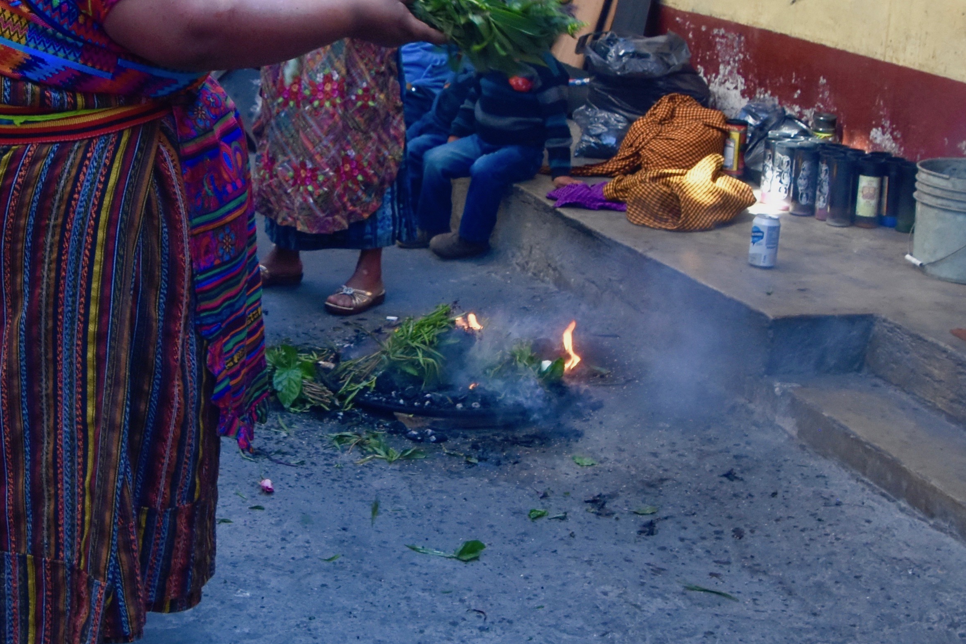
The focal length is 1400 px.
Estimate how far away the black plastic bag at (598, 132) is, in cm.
714.8
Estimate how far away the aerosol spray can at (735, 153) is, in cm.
662.5
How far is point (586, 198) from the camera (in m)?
6.262
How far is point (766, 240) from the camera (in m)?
5.305
